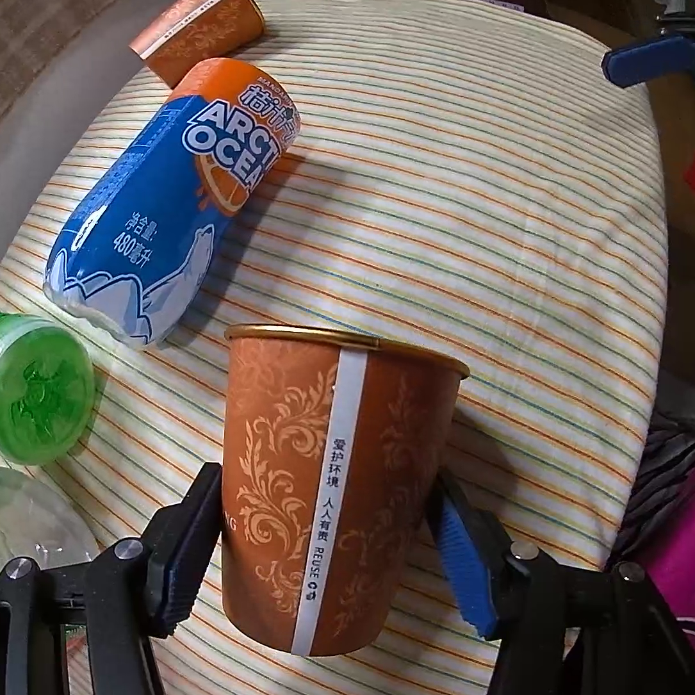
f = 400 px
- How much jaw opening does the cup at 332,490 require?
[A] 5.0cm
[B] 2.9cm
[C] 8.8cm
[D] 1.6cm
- A
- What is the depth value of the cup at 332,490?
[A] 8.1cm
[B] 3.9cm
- A
